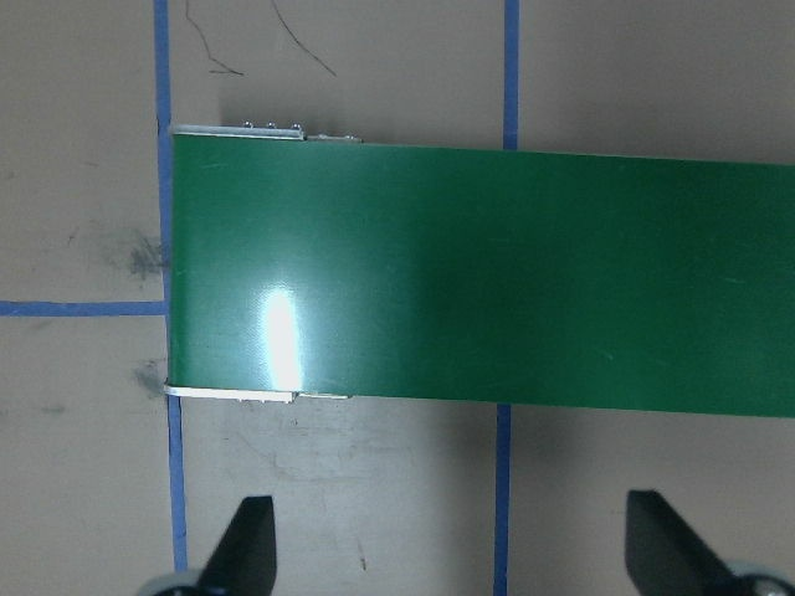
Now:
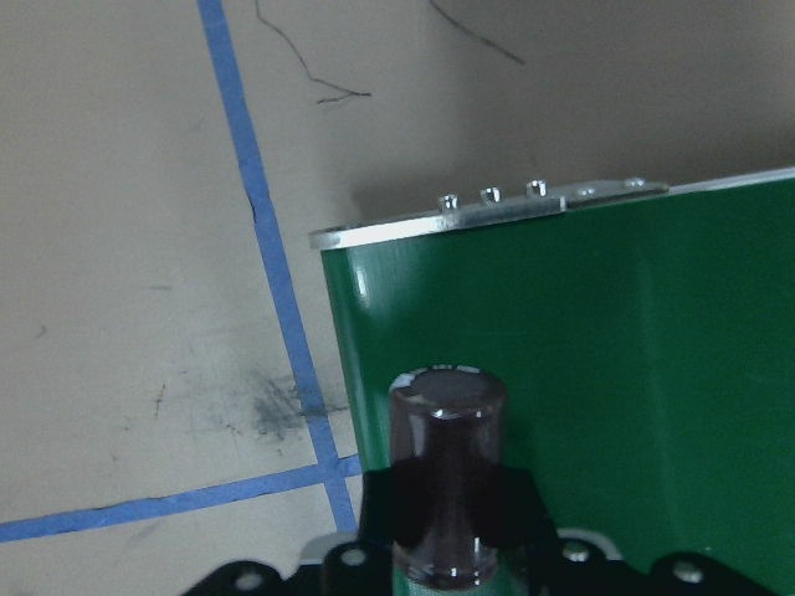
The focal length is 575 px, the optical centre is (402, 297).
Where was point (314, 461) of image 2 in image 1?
[162, 298]
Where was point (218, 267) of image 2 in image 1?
[129, 158]
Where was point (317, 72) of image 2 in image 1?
[214, 55]
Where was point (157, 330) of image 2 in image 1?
[82, 191]
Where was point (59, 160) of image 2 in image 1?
[49, 74]
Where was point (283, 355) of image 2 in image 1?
[157, 223]
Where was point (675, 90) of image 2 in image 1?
[422, 109]
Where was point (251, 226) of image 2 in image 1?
[155, 137]
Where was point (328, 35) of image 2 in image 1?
[225, 35]
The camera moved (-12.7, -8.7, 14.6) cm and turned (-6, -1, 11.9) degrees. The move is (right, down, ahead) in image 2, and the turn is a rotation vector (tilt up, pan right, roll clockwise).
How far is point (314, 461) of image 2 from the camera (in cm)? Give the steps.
Match in image 1: (162, 298)
Lens distortion: small
Corrected for the turn = (162, 298) rotated by (6, 1, -11.9) degrees = (173, 287)
Parallax in y = 287 - 461 = -174 px
Pixels from centre = 287 - 297 = -10 px
Depth = (focal length * move down - pixels from centre * move ahead) / parallax = (575 * (-8.7) - (-10) * 14.6) / (-174) = (-5002.5 - (-146)) / (-174) = -4856.5 / (-174) = 27.9 cm
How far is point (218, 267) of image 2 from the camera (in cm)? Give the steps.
Match in image 1: (129, 158)
Lens distortion: small
Corrected for the turn = (129, 158) rotated by (6, 1, -11.9) degrees = (105, 155)
Parallax in x = 105 - 218 = -113 px
Pixels from centre = 105 - 402 = -297 px
Depth = (focal length * move right - pixels from centre * move ahead) / parallax = (575 * (-12.7) - (-297) * 14.6) / (-113) = (-7302.5 - (-4336.2)) / (-113) = -2966.3 / (-113) = 26.3 cm
